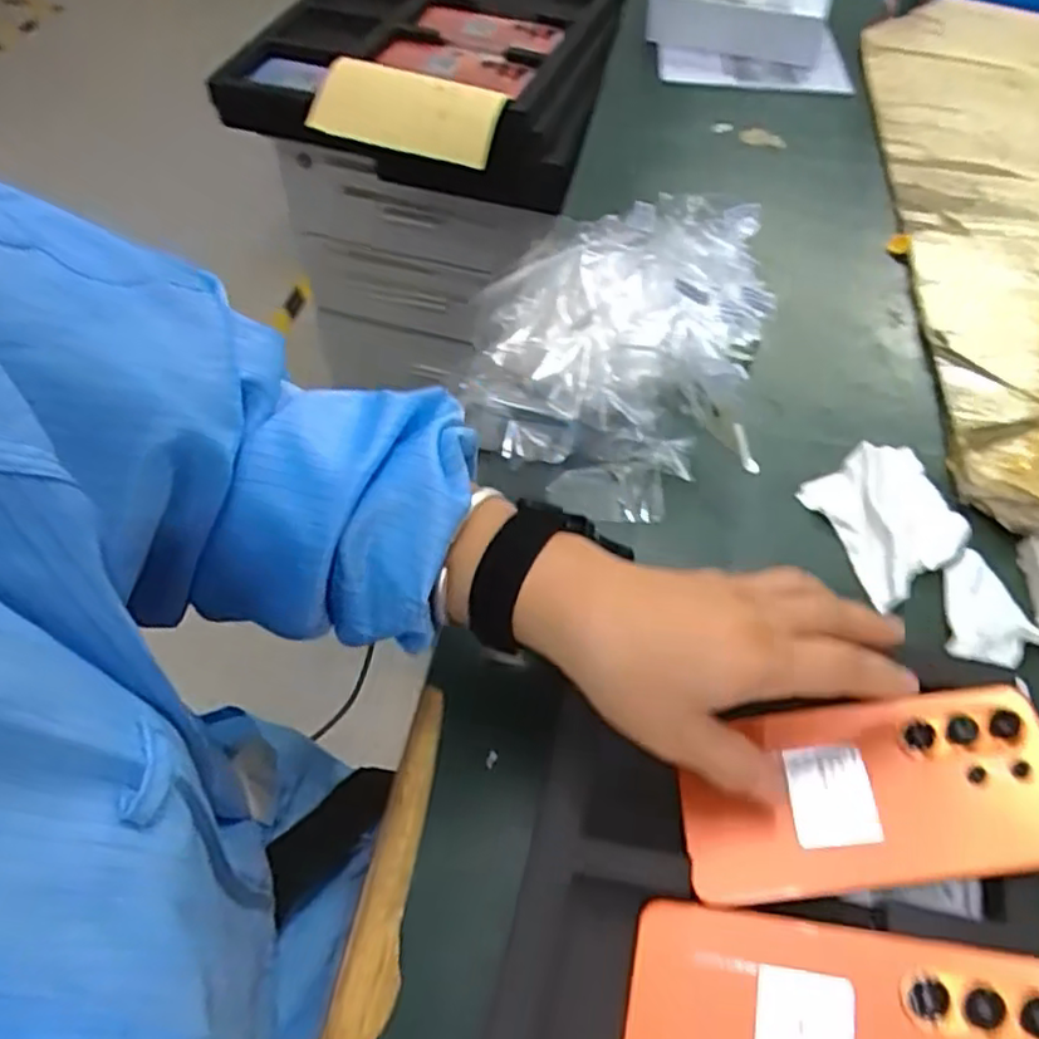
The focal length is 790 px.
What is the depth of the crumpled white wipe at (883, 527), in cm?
49.6
